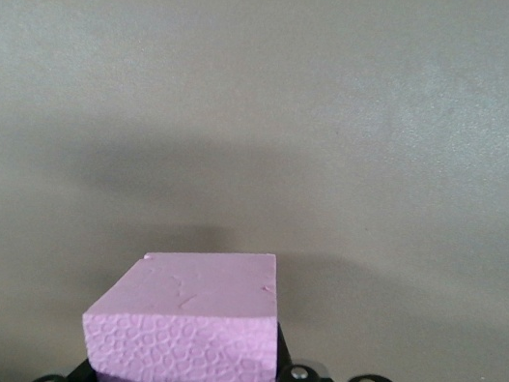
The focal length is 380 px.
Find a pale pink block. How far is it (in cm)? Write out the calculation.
Position in the image: (186, 321)
Edge pixels: (84, 324), (276, 328)
Apparent size = sqrt((276 - 84)**2 + (328 - 324)**2) = 192 px
Physical size ~ 5.8 cm
Distance = focal length * physical size / apparent size = 380 * 5.8 / 192 = 11.5 cm
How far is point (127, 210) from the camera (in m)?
0.242
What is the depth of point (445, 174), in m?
0.201
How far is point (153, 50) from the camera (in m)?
0.222
